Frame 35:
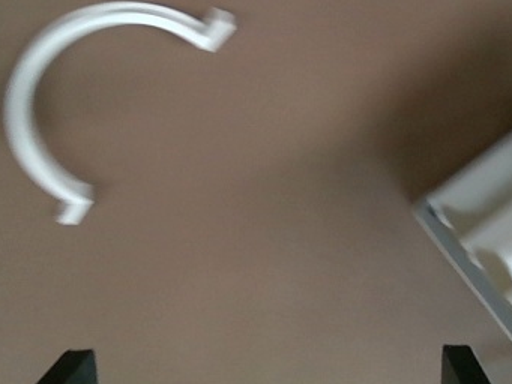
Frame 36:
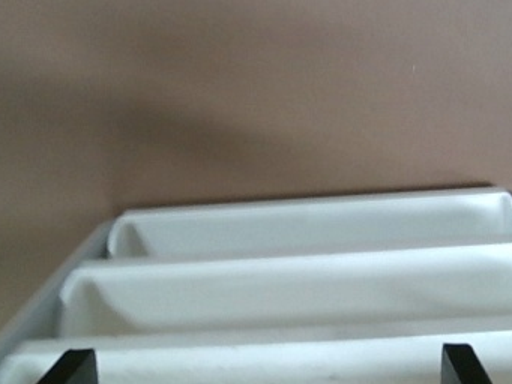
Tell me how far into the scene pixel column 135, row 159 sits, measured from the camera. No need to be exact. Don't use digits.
Thirty-nine centimetres.
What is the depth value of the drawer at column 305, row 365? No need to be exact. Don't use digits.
Twenty-five centimetres.
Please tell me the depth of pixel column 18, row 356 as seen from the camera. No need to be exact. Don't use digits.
Twenty-seven centimetres.
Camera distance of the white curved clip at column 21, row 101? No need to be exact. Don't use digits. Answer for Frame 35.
Forty-one centimetres.
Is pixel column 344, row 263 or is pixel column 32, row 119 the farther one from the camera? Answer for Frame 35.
Pixel column 344, row 263.
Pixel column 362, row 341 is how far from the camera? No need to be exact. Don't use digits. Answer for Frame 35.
Sixty-five centimetres.
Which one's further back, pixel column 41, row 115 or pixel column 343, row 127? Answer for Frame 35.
Pixel column 343, row 127.
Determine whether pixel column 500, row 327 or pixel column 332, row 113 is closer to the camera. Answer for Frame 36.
Pixel column 500, row 327.
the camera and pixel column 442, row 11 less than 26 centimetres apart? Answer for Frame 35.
No.
